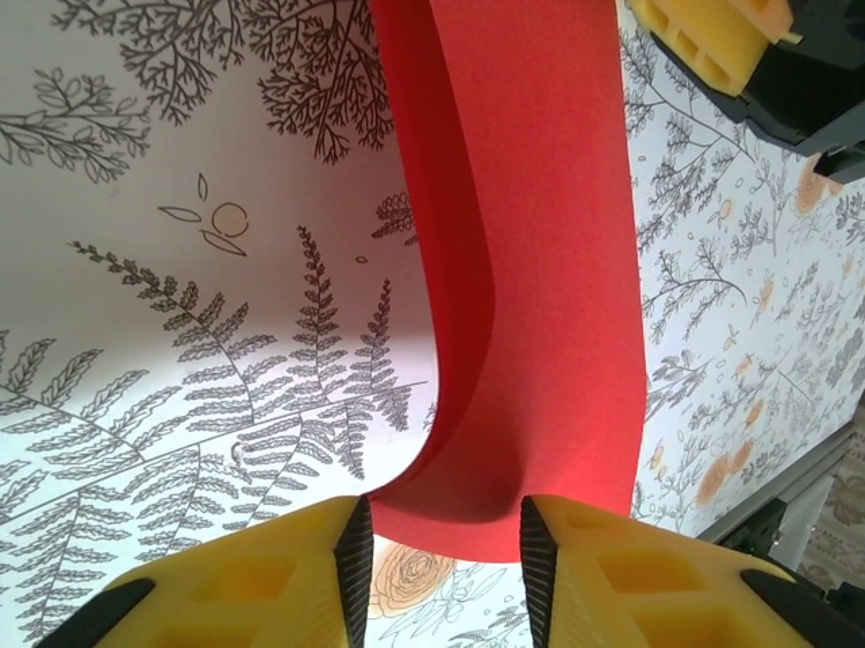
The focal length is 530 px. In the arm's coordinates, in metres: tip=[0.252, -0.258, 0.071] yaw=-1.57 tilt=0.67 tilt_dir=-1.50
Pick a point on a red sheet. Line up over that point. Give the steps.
Red sheet: at (506, 87)
Spot straight below the gripper: (404, 479)
Error right in the picture ≈ 0.025 m
Error up in the picture ≈ 0.070 m
Picture right, in the arm's axes = (cos(yaw), sin(yaw)) = (cos(-1.57), sin(-1.57)) = (0.001, -1.000)
Picture up, in the arm's axes = (-sin(yaw), cos(yaw)) = (1.000, 0.001)
Move = error right × picture right + error up × picture up = 0.025 × (0.001, -1.000) + 0.070 × (1.000, 0.001) = (0.070, -0.025) m
Target = tip + move = (0.252, -0.258) + (0.070, -0.025) = (0.322, -0.283) m
Length of the move = √(0.070² + (-0.025)²) = 0.074 m
Lined up before moving (within 0.02 m)? 0.074 ≥ 0.02, so no
